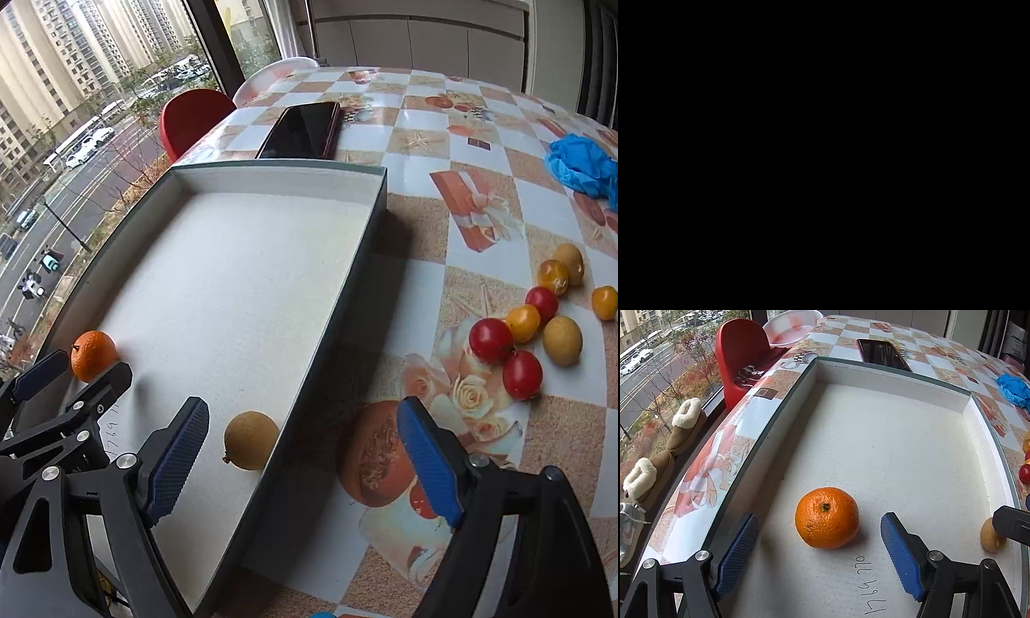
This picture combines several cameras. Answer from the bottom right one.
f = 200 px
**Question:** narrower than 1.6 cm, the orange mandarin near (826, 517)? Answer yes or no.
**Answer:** No.

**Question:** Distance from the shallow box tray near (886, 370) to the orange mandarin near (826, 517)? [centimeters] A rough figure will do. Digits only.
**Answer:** 20

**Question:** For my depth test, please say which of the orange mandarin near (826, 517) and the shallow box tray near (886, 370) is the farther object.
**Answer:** shallow box tray

